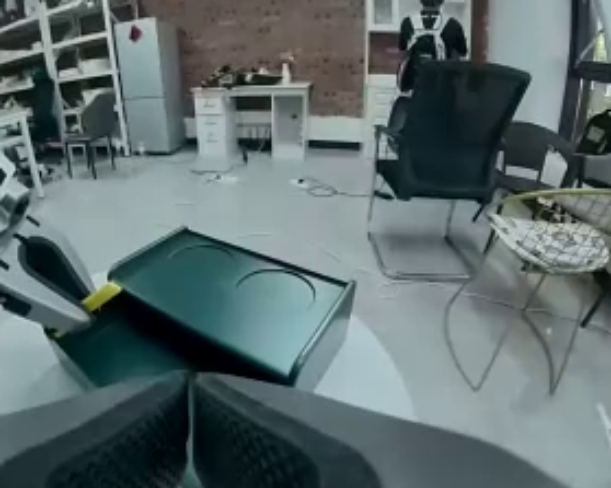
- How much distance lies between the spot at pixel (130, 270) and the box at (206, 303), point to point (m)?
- 0.115 m
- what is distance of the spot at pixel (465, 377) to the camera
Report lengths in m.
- 1.297 m
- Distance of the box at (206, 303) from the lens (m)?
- 0.332 m
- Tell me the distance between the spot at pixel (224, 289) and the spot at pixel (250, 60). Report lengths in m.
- 4.109 m
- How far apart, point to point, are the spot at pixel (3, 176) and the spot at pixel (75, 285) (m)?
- 0.117 m
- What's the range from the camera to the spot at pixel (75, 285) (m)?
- 0.246 m
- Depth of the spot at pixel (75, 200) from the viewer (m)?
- 2.471 m
